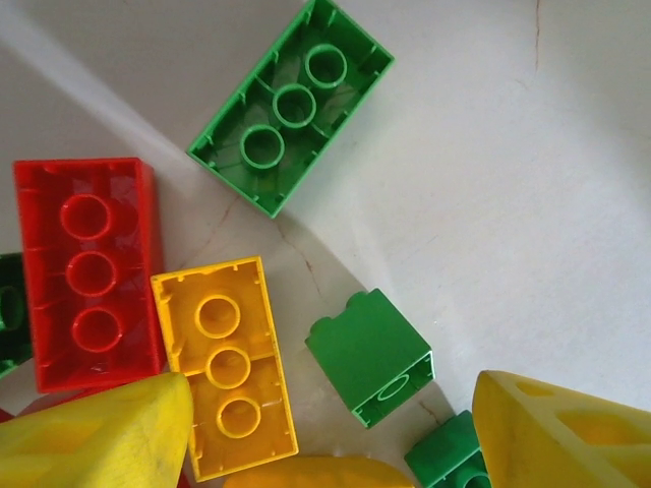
Does the yellow brick at (226, 366) appear somewhere other than left of the photo's centre?
No
If the red brick at (90, 269) tows the yellow brick at (226, 366) behind it, which way is the pair heading in the image, left or right?
Left
Which side of the small green brick at (371, 354), right or left in the camera view, faces away from the red brick at (90, 269)?
Right
Ranked by vertical place in the image, with rank 1 nearest the top edge, which of the long green brick at (292, 107) or the yellow brick at (226, 366) has the lower-numbered rank?
The long green brick
